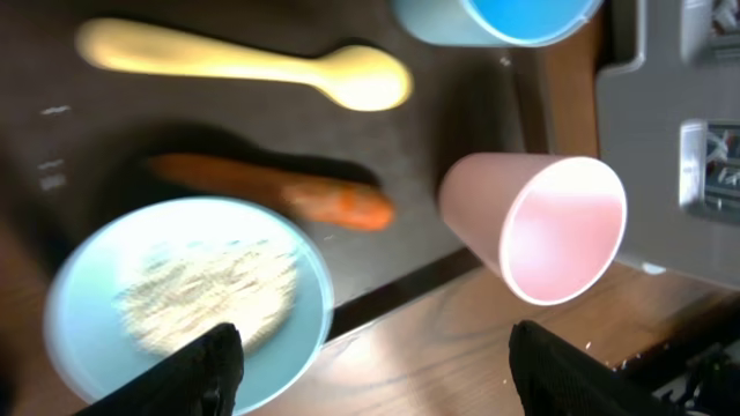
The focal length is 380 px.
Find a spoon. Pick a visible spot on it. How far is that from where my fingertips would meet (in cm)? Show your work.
Where the fingertips would meet: pixel (369, 341), depth ≈ 9.5 cm
Spoon: pixel (361, 76), depth ≈ 20.8 cm
Forward = object depth − fingertip depth = 20.8 − 9.5 = 11.3 cm
Right of the fingertips ≈ -0.6 cm
Down from the fingertips ≈ -10.7 cm
Straight-line distance = √(forward² + right² + down²) = √(11.3² + (-0.6)² + (-10.7)²) = 15.6 cm
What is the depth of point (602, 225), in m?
0.195
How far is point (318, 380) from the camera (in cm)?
26.4
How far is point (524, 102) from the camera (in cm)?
24.7
